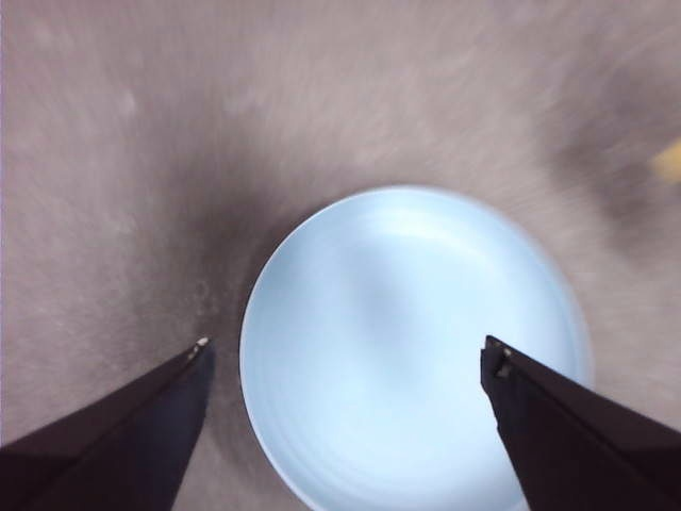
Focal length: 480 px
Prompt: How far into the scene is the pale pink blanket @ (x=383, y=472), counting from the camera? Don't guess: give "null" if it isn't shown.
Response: null

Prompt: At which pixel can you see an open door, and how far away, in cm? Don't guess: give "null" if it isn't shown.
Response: null

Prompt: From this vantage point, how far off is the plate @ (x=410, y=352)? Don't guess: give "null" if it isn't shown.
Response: 28.6 centimeters.

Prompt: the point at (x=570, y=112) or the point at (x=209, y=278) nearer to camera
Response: The point at (x=209, y=278).

